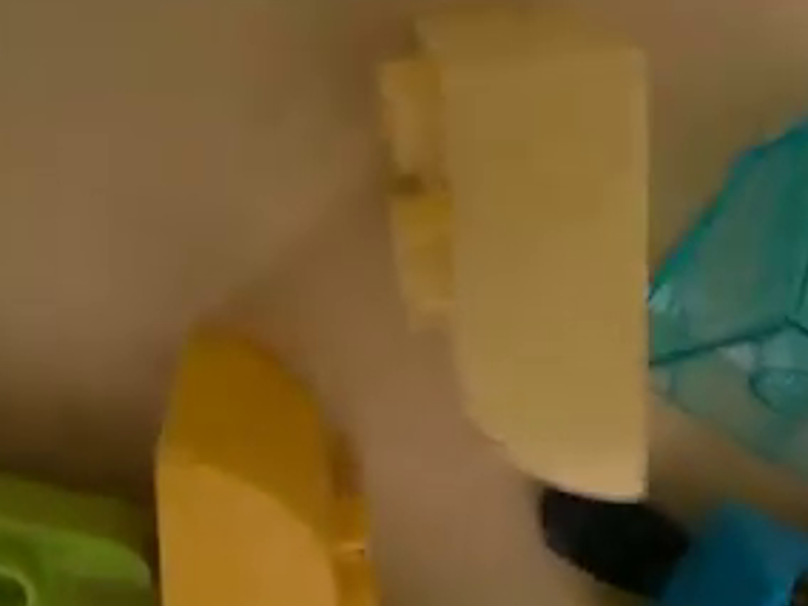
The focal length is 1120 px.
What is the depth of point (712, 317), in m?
0.134
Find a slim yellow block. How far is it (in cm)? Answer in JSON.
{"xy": [516, 112], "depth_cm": 10.8}
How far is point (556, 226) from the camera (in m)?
0.111
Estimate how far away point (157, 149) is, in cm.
14.0
